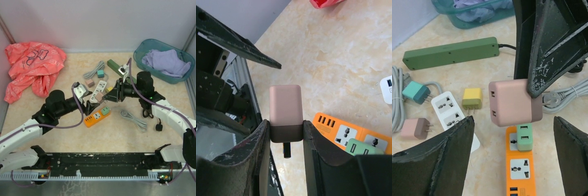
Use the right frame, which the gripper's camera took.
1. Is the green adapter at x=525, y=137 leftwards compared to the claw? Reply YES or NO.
NO.
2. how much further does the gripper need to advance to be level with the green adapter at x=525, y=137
58 millimeters more.
